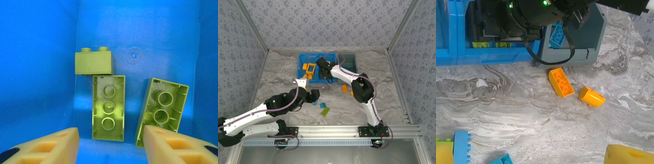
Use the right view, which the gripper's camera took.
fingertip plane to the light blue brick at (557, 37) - 40.2cm
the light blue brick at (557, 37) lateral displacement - right: 7.1cm
